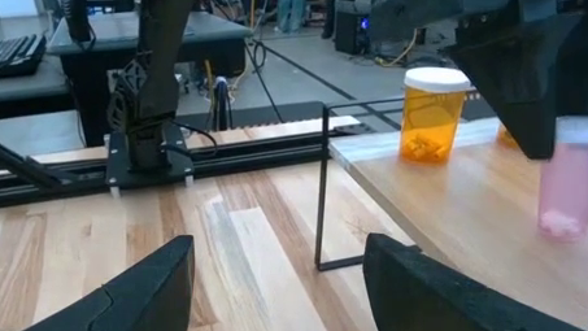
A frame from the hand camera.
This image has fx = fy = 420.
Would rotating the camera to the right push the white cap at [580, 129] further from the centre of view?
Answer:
No
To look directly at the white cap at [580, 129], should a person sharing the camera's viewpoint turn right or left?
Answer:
Right
